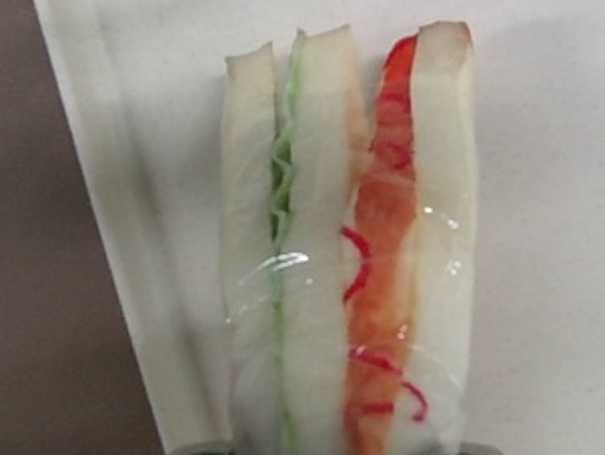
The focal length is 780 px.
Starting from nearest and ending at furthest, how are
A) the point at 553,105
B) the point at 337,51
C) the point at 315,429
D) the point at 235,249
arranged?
1. the point at 315,429
2. the point at 235,249
3. the point at 337,51
4. the point at 553,105

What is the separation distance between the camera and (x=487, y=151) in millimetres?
201

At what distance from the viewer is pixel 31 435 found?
0.240m

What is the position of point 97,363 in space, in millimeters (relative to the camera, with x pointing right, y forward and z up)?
(-57, 232, -38)

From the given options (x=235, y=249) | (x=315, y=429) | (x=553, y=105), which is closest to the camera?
(x=315, y=429)

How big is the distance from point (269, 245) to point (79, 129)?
0.302 feet

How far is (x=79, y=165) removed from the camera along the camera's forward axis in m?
0.218

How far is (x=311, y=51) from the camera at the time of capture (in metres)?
0.162

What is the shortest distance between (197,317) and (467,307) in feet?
0.358

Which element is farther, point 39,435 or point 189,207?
point 39,435

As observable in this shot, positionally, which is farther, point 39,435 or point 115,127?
point 39,435

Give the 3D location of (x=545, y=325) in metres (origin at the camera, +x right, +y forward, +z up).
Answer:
(0.067, 0.211, -0.027)

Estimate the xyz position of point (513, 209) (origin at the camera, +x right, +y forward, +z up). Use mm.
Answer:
(57, 204, 5)

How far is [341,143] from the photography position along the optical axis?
0.143 meters

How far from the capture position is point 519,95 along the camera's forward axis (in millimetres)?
197

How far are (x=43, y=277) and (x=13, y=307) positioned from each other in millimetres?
13

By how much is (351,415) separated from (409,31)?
115mm

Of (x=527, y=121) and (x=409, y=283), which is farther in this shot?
(x=527, y=121)

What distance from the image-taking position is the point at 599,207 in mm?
201

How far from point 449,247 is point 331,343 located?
0.085ft

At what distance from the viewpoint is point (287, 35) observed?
0.658ft

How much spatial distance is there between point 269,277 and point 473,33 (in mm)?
99

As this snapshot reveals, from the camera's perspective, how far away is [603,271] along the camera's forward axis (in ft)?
0.675
